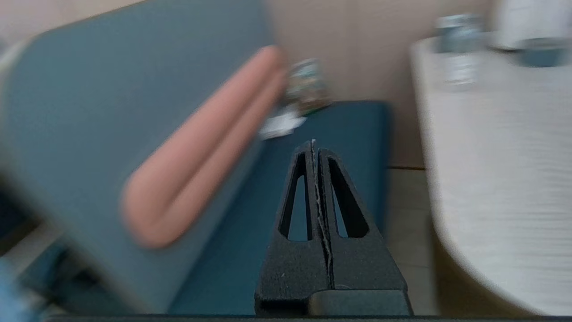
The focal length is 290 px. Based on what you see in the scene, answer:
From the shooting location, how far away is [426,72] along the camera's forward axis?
95.1cm

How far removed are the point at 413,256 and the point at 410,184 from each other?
46.6cm

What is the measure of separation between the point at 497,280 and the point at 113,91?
735mm

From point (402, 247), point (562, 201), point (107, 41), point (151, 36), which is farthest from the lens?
point (402, 247)

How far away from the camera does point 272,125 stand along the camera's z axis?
4.522 ft

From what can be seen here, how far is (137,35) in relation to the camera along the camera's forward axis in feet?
2.145

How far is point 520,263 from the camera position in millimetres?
410

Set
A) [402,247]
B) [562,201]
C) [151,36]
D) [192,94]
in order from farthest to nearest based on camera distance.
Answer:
[402,247] → [192,94] → [151,36] → [562,201]

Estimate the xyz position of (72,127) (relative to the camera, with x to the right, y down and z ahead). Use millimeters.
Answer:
(-375, -66, 509)

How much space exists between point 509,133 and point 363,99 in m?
0.907

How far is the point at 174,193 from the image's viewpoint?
2.265ft

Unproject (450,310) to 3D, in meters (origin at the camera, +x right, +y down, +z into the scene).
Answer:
(0.605, 0.534, 1.057)

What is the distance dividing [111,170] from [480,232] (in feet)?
2.221

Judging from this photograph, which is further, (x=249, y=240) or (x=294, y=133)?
(x=294, y=133)

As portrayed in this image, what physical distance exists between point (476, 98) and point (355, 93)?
0.757m

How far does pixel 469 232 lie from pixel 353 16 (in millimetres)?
1111

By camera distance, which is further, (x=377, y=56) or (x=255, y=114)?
(x=377, y=56)

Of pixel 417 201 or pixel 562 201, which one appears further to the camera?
pixel 417 201

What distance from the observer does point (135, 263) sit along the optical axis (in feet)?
2.078

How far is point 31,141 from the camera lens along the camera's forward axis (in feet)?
1.479

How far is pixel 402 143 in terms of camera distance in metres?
1.616

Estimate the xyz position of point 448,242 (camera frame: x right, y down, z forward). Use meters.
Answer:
(0.256, 0.122, 0.451)

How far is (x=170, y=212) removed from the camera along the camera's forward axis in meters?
0.683
